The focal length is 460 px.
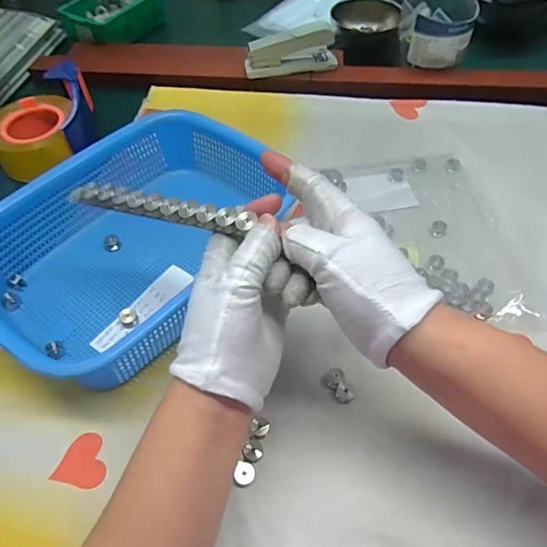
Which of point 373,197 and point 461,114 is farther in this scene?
point 461,114

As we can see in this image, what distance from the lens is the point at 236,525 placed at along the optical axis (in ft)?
1.05

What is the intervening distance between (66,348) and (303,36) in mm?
487

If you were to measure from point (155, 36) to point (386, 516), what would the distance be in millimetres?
783

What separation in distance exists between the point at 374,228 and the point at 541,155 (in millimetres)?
399

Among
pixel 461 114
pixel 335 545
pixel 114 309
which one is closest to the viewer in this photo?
pixel 335 545

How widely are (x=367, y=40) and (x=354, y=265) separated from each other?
1.821 feet

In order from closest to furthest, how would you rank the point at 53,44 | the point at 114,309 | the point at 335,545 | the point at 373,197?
the point at 335,545 → the point at 114,309 → the point at 373,197 → the point at 53,44

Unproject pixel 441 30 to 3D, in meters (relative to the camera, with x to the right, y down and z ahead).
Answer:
(0.218, -0.315, 0.598)

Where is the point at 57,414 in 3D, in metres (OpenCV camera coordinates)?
(-0.172, 0.112, 0.367)

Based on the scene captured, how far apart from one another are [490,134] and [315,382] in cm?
40.7

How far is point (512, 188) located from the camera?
1.673ft

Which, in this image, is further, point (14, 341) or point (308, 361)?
point (308, 361)

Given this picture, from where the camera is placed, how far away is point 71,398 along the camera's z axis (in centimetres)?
37.3

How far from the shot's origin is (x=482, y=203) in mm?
494

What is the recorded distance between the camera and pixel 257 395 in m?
0.27

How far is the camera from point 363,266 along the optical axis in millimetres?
244

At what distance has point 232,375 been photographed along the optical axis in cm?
25.4

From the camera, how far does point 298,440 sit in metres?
0.35

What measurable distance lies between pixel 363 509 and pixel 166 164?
1.319 feet

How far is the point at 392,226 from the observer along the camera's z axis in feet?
1.58

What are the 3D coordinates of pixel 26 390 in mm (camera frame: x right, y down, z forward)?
(-202, 95, 377)

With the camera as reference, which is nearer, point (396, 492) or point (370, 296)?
point (370, 296)
